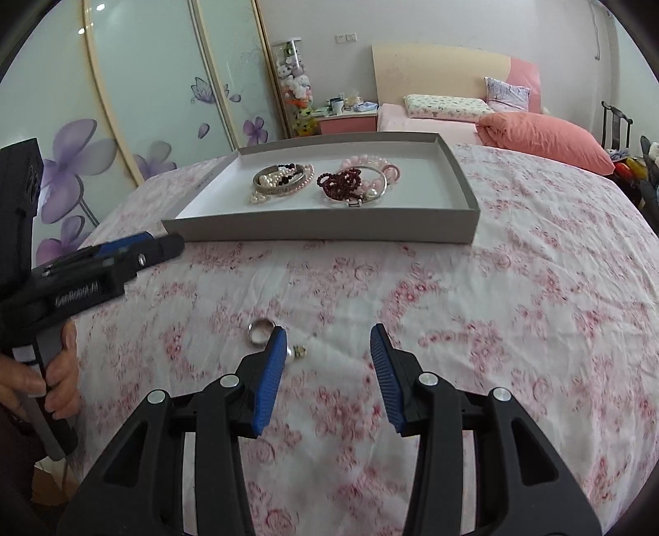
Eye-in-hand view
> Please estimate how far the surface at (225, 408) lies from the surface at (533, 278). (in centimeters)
21.3cm
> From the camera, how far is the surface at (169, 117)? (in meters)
0.910m
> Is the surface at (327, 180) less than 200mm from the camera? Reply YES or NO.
NO
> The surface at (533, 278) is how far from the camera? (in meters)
0.151m
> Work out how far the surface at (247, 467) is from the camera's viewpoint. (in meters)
0.101m
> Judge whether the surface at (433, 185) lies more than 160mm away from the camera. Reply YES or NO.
YES
